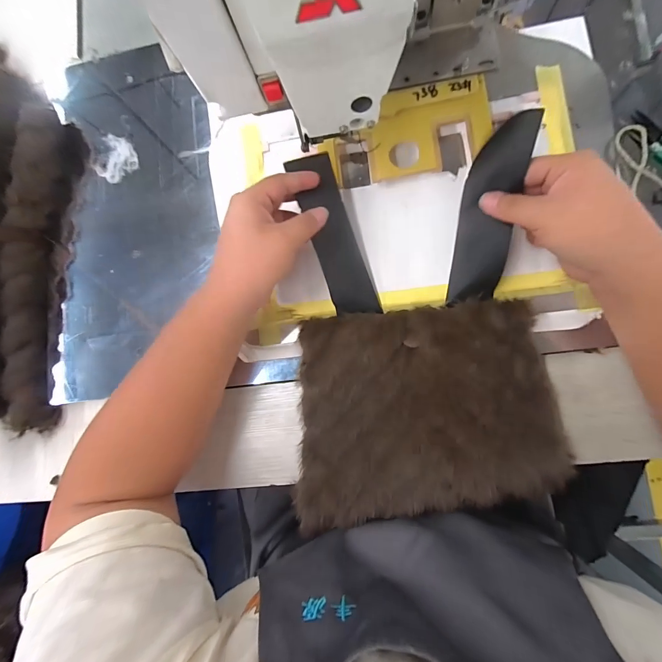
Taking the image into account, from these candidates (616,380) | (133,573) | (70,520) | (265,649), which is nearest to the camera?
(265,649)

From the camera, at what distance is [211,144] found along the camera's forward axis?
0.419 metres

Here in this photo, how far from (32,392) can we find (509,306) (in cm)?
55.5

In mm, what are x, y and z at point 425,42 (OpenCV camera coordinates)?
(103, -312, 367)

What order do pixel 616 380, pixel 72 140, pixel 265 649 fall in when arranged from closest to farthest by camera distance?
pixel 265 649 < pixel 616 380 < pixel 72 140

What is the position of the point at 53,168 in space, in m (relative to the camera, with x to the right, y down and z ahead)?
(-0.349, -0.205, 0.428)

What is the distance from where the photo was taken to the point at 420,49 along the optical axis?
14.47 inches

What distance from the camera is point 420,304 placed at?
0.357 metres

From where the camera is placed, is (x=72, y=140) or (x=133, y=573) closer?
(x=133, y=573)

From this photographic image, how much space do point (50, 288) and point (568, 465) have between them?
619 mm

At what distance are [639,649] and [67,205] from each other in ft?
2.244

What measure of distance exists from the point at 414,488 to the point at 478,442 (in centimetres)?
7.4

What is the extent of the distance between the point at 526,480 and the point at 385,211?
30.1cm

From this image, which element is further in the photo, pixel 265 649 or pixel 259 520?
pixel 259 520

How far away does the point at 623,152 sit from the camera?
0.347 metres

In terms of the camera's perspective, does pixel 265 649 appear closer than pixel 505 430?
Yes

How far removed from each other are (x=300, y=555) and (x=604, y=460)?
1.028 ft

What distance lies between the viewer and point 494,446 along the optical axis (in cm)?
31.2

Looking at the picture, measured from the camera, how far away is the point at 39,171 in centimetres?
41.7

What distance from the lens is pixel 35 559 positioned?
0.263 metres

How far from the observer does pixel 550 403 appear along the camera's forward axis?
1.053 ft

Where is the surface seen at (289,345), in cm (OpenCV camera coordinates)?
(-4.6, 1.6, 37.4)

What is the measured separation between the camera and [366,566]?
0.928 feet
